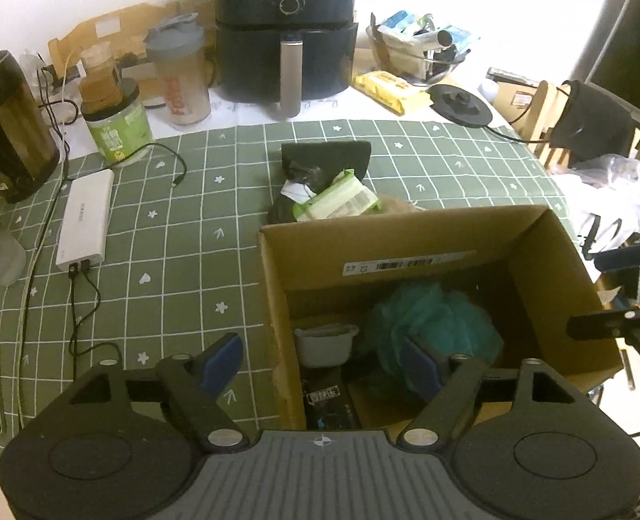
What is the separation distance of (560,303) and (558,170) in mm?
637

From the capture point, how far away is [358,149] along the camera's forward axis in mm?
448

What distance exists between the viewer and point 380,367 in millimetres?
285

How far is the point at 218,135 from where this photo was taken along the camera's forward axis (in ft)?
1.657

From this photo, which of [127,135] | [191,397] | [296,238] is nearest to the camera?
[191,397]

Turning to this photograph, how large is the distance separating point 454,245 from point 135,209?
0.412 m

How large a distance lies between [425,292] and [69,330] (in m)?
0.414

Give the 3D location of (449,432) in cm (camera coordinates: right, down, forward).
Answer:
(2.8, 3.7, 6.1)

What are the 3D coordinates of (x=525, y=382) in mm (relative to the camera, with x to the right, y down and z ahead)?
(56, 33, 73)

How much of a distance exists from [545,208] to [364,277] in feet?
0.609

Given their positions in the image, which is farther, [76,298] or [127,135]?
[127,135]

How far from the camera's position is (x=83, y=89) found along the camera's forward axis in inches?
12.55

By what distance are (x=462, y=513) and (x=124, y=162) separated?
0.571m

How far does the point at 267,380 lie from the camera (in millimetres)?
321

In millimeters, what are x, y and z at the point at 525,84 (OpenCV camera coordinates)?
(744, -638, 901)

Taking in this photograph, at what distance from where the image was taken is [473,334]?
0.256m

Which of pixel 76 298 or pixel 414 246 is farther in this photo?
pixel 76 298

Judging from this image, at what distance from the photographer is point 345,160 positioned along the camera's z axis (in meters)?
0.436

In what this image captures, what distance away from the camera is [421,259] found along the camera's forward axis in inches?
10.83

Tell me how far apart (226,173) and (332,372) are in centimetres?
32.1

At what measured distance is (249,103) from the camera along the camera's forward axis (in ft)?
1.822

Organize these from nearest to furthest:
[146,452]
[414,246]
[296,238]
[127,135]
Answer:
[146,452]
[296,238]
[414,246]
[127,135]

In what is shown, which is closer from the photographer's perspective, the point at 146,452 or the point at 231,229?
the point at 146,452
